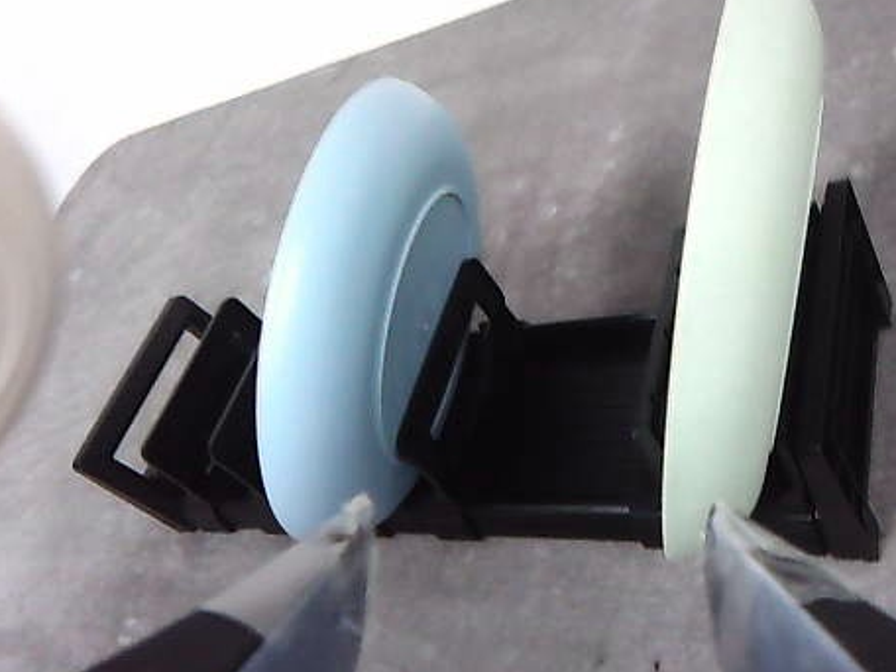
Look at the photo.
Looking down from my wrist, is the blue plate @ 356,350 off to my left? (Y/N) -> Y
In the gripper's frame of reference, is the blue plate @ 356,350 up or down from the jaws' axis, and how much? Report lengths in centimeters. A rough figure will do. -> Move the gripper 4 cm down.
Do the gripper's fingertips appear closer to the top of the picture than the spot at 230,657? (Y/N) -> Y.
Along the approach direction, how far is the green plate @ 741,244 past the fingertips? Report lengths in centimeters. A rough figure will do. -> 10 cm in the pointing direction.
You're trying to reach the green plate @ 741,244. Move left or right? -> Hmm, right.
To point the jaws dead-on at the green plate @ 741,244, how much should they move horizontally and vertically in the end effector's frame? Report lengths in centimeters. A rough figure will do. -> Move 5 cm right and 2 cm up.
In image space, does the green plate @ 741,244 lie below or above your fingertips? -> In the shot, the green plate @ 741,244 is above the fingertips.
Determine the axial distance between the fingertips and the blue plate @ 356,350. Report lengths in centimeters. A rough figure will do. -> Approximately 17 cm.
